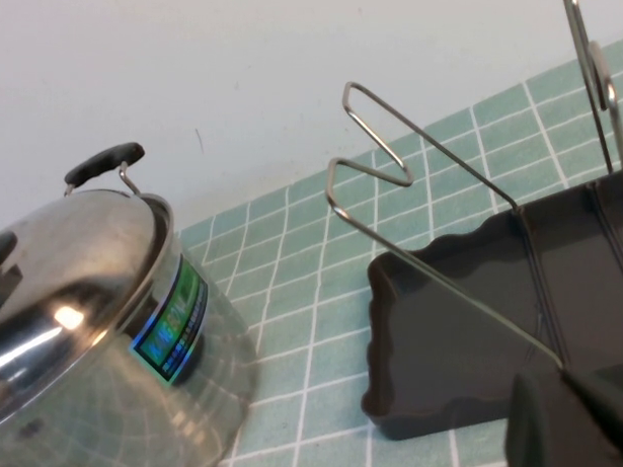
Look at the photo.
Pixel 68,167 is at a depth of 646 mm.
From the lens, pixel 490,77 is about 583 mm away.
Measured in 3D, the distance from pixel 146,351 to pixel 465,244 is 228 mm.
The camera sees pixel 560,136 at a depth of 501 mm.
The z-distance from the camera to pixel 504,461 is 313 mm.
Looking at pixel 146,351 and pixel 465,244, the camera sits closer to pixel 146,351.
